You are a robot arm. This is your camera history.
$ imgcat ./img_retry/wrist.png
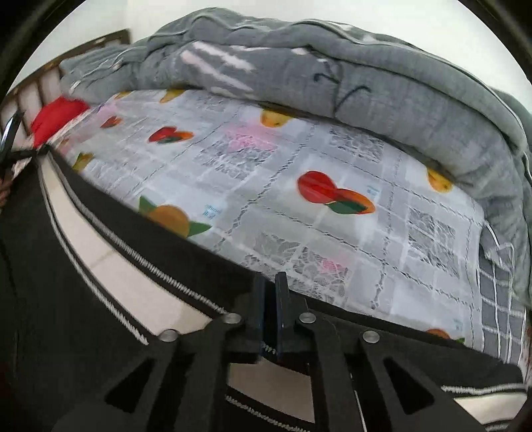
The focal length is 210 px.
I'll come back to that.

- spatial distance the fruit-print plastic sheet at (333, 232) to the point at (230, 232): 8.2 cm
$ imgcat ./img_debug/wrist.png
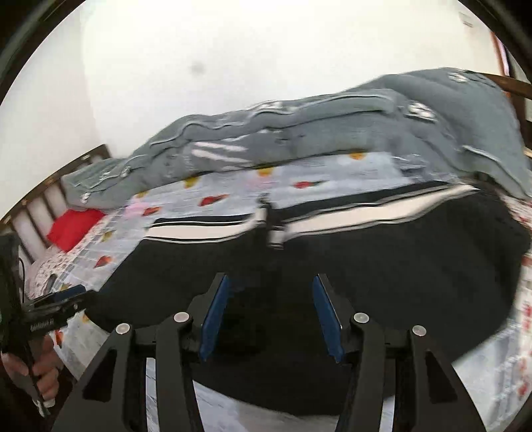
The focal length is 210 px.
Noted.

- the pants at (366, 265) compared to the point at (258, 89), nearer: The pants at (366, 265)
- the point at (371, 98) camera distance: 37.1 cm
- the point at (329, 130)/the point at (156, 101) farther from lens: The point at (156, 101)
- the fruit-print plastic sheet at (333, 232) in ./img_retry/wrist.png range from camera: 16.4 cm
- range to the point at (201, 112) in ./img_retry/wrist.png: 29.3 cm
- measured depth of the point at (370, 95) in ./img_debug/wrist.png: 37.3 cm
